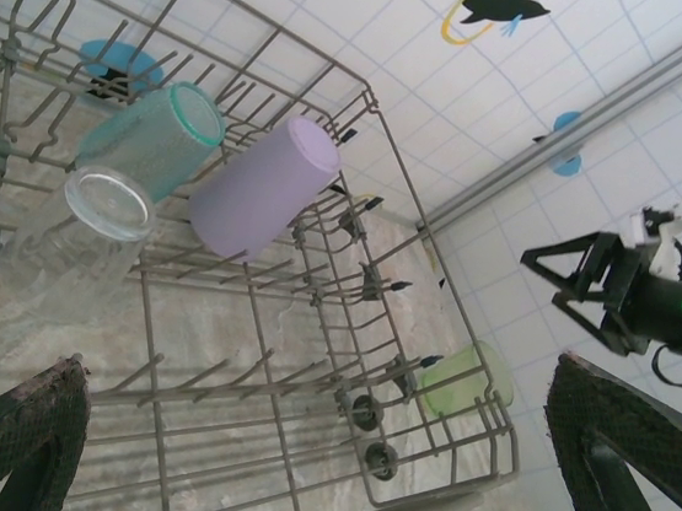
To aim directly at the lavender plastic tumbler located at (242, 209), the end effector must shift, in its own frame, down.
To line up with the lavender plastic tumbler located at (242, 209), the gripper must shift left.
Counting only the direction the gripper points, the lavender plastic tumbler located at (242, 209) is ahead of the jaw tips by 29.5 centimeters.
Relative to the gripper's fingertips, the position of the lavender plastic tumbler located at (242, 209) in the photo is higher.
